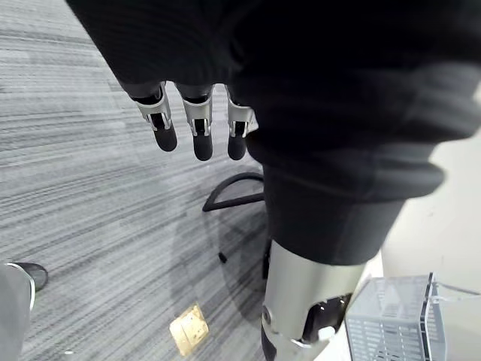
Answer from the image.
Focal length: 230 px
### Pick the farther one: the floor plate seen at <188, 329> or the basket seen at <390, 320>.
the floor plate

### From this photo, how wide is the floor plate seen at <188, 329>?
11.0 centimetres

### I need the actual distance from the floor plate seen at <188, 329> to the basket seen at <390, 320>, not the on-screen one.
58.0 centimetres

